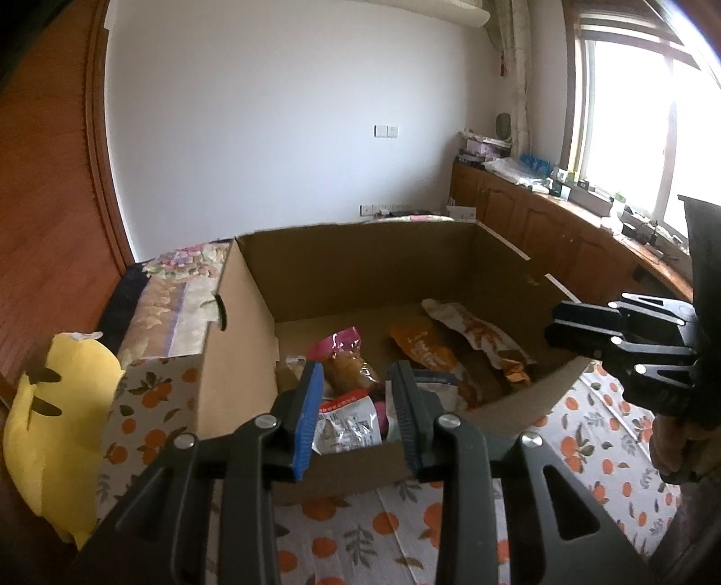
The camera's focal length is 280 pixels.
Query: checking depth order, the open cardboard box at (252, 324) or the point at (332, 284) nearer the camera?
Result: the open cardboard box at (252, 324)
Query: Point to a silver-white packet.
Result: (345, 425)
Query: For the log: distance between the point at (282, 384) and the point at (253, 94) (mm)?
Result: about 1798mm
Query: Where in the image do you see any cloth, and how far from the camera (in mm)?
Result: (360, 531), 155mm
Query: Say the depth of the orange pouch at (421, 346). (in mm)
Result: about 292mm
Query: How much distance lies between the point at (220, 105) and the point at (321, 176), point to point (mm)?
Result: about 876mm
